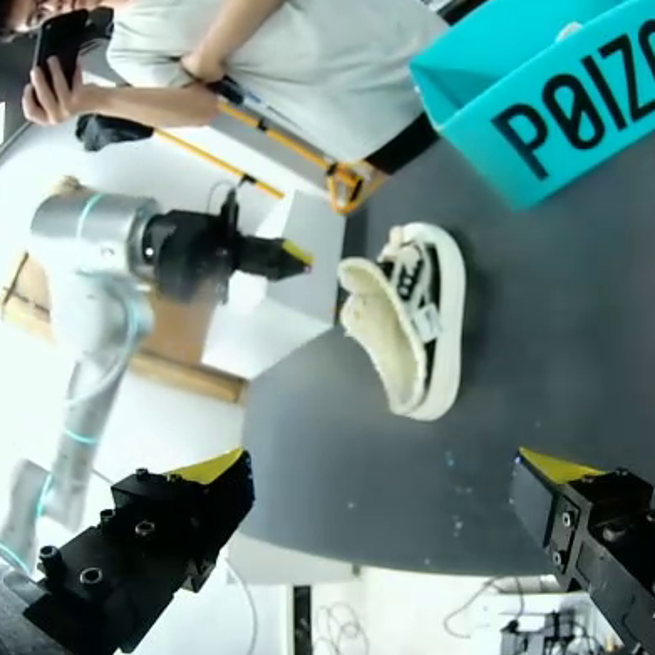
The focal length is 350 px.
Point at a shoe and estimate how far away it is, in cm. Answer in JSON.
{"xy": [411, 322], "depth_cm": 36.6}
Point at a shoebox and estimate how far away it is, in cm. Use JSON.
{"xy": [602, 69], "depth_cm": 22.1}
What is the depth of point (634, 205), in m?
0.28
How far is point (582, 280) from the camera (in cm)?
30.6
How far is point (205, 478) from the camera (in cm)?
8.3
